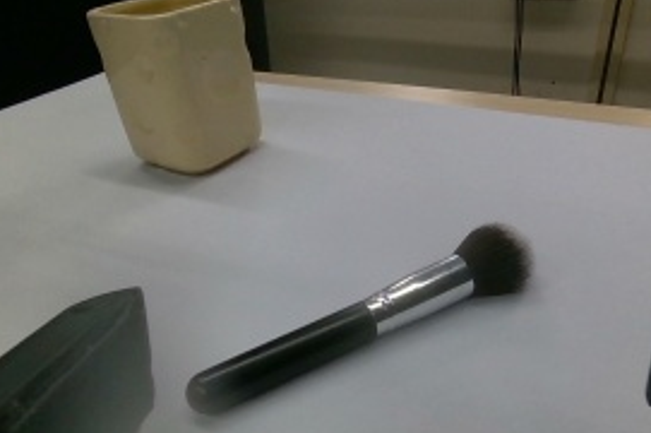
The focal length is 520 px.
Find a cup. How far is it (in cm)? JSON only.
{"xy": [166, 37], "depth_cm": 31.8}
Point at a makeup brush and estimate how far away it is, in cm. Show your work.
Location: (486, 270)
Opposite edges: (196, 410), (525, 246)
Apparent span = sqrt((525 - 196)^2 + (410 - 246)^2) = 368 px
Actual span ≈ 15.6 cm
Distance from the camera = focal length * actual span / apparent span = 520 * 15.6 / 368 = 22.0 cm
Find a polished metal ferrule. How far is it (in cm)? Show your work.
Location: (436, 287)
Opposite edges: (411, 276), (428, 313)
Apparent span = sqrt((428 - 411)^2 + (313 - 276)^2) = 41 px
Actual span ≈ 1.8 cm
Distance from the camera = focal length * actual span / apparent span = 520 * 1.8 / 41 = 22.8 cm
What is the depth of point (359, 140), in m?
0.41
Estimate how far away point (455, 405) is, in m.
0.20
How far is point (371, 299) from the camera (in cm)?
22.6
